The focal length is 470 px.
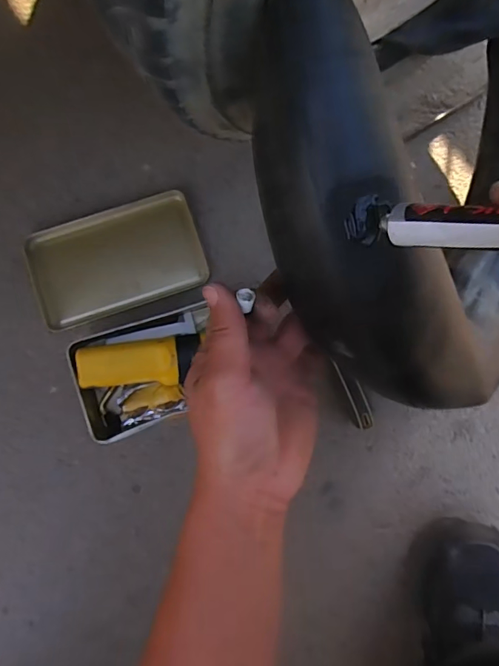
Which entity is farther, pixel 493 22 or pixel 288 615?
pixel 288 615

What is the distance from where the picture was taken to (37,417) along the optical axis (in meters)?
0.480

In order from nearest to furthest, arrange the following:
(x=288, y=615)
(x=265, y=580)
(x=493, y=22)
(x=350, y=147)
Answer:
(x=350, y=147), (x=265, y=580), (x=493, y=22), (x=288, y=615)

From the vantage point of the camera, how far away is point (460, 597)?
0.417 meters

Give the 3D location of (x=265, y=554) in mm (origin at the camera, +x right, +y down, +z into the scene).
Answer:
(9, 117, 249)

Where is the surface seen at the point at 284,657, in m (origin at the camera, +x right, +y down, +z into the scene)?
(0.035, 0.326, 0.471)

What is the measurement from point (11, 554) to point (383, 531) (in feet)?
1.243

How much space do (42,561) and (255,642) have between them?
0.334 meters

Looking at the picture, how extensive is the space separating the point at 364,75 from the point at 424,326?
134 millimetres

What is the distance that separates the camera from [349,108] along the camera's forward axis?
21.3 cm

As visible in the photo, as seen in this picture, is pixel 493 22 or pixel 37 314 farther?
pixel 37 314

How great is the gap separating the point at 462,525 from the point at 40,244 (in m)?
0.491

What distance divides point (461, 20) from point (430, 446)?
37.7 centimetres

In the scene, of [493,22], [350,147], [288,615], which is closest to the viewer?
[350,147]

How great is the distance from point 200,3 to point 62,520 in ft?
1.537

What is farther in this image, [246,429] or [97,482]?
[97,482]

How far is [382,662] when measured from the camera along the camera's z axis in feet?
1.550

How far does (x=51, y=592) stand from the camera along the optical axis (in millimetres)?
475

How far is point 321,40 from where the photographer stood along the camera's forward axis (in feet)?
0.664

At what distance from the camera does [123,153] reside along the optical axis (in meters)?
0.497

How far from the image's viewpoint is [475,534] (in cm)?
43.0

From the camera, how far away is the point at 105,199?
0.495 metres

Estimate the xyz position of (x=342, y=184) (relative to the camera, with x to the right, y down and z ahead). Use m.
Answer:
(0.043, -0.068, 0.216)
